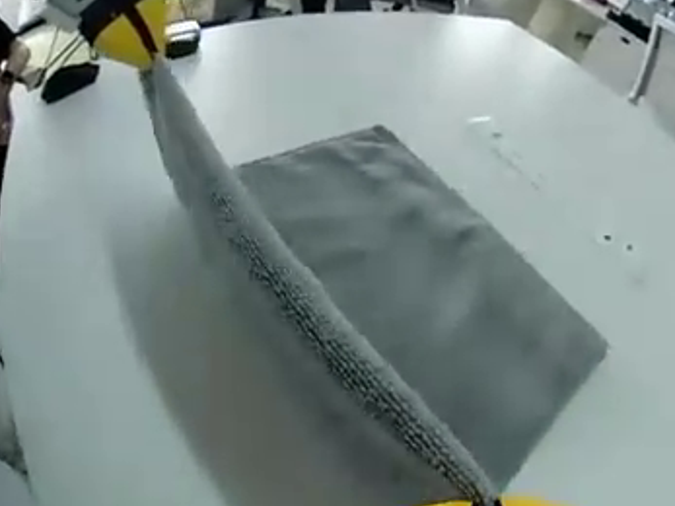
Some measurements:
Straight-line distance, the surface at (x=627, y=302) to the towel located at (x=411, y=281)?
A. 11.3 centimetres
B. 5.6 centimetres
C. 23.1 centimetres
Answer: C. 23.1 centimetres
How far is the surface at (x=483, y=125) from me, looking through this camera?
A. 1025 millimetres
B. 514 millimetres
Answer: B. 514 millimetres
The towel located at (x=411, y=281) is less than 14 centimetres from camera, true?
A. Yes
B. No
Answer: B. No
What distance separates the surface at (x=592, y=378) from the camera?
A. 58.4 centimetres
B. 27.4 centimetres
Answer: B. 27.4 centimetres
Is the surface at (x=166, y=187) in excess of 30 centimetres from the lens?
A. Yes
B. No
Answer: A. Yes
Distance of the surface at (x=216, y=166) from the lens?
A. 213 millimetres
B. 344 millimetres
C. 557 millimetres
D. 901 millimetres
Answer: A. 213 millimetres
